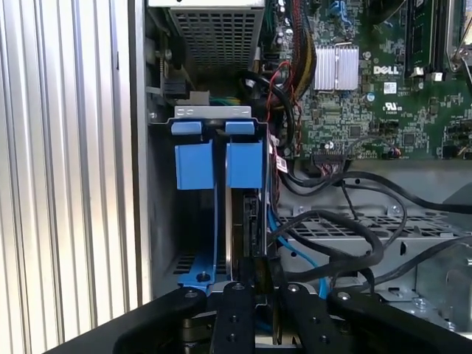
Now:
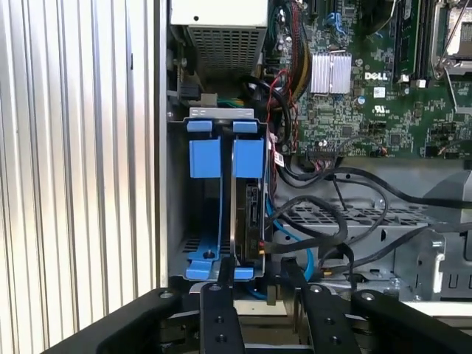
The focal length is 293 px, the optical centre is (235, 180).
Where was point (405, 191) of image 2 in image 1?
[422, 196]
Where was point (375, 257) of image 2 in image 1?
[395, 275]
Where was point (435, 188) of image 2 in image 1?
[457, 193]
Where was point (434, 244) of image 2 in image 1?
[469, 262]
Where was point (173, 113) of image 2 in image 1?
[157, 114]
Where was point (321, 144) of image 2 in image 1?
[327, 146]
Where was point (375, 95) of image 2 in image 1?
[386, 91]
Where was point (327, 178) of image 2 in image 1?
[336, 184]
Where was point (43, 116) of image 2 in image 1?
[21, 122]
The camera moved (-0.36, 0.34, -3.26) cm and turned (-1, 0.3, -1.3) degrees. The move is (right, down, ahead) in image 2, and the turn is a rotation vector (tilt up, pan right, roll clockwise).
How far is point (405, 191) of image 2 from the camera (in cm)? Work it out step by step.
Match in image 1: (422, 196)
Lens distortion: small
Corrected for the turn = (422, 196) rotated by (1, -0.3, 1.3) degrees = (419, 195)
Disparity in x = 419 - 405 = 14 px
Pixels from centre = 419 - 235 = 184 px
Depth = (focal length × move right - pixels from centre × move ahead) / disparity = (293 × (-0.36) - 184 × (-3.26)) / 14 = (-105.48 - (-599.84)) / 14 = 494.36 / 14 = 35.3 cm
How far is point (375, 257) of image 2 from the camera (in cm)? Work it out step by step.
Match in image 1: (395, 275)
Lens distortion: small
Corrected for the turn = (395, 275) rotated by (1, -0.3, 1.3) degrees = (390, 273)
Disparity in y = 273 - 257 = 16 px
Pixels from centre = 273 - 180 = 93 px
Depth = (focal length × move down - pixels from centre × move ahead) / disparity = (293 × 0.34 - 93 × (-3.26)) / 16 = (99.62 - (-303.18)) / 16 = 402.8 / 16 = 25.2 cm
